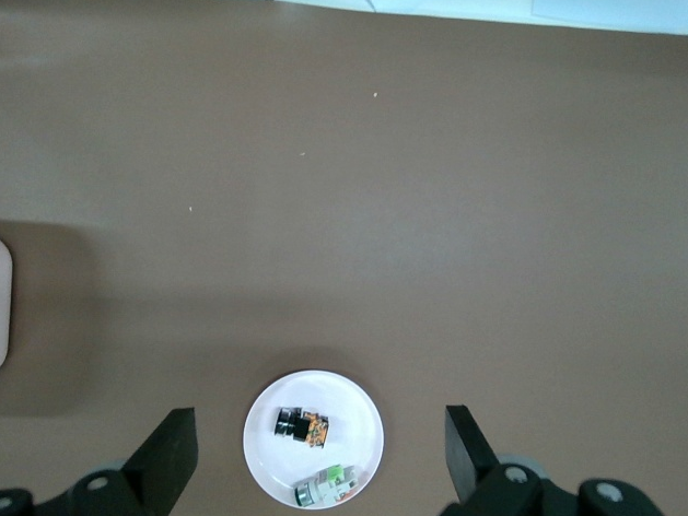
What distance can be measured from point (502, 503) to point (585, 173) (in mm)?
599

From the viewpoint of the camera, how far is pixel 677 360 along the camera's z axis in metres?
0.580

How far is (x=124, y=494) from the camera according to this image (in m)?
0.098

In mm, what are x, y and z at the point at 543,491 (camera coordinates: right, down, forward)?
(47, 55, 98)

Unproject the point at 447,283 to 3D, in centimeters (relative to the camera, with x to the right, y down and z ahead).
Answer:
(14.2, 3.5, 57.6)

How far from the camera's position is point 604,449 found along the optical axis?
22.71 inches

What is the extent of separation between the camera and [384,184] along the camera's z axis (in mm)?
576

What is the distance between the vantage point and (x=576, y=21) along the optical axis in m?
0.583

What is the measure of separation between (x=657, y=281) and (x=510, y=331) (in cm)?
22.1

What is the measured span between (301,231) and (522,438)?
0.417 meters

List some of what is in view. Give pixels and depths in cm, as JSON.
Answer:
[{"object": "white plate", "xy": [314, 461], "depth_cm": 56.5}]

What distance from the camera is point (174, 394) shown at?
56.7 cm

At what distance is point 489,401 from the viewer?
1.887 feet

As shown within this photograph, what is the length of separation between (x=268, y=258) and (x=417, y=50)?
13.78 inches

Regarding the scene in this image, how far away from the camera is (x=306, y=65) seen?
22.67 inches
